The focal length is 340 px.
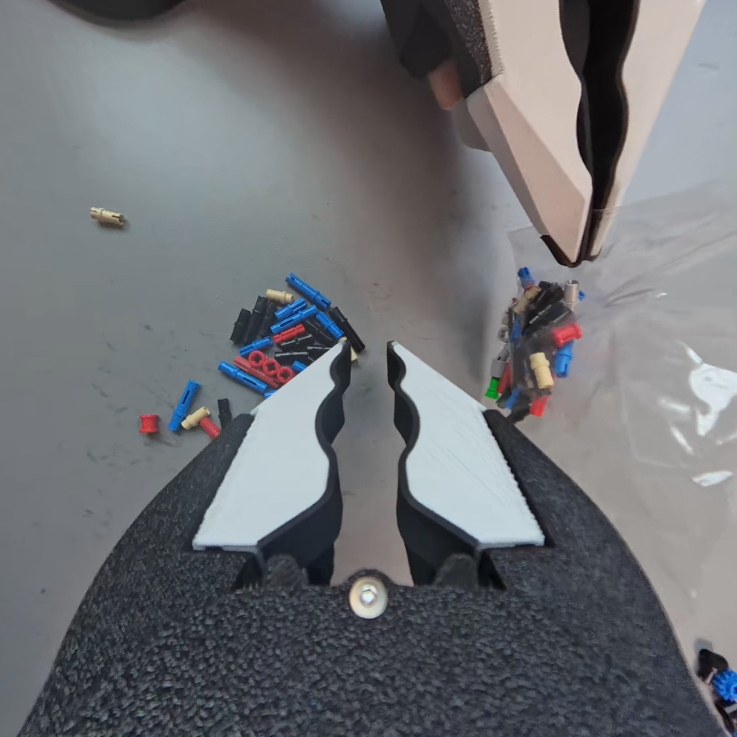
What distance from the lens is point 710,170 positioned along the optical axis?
0.184 meters

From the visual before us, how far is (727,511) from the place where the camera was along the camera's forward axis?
0.574 ft

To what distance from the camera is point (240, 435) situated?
0.286 feet

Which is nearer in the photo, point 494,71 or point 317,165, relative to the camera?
point 494,71

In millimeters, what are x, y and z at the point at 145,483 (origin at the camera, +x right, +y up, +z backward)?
(-104, -54, -157)

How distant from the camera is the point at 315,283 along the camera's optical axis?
0.168m

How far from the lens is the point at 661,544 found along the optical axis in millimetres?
172

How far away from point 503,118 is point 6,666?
0.289 metres

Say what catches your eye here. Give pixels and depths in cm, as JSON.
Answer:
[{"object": "bag", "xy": [676, 334], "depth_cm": 17.8}, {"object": "lone tan pin", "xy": [107, 217], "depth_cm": 15.8}]

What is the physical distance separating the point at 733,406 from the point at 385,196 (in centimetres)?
21.4

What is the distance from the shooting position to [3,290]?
157mm

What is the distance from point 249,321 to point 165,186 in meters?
0.076

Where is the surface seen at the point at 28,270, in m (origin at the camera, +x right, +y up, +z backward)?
(-0.157, 0.045, -0.159)

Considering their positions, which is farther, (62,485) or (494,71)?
(62,485)

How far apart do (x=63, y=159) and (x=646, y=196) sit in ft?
0.951

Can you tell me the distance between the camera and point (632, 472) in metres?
0.173

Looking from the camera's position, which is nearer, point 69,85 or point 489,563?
point 489,563

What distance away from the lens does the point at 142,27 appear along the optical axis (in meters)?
0.168
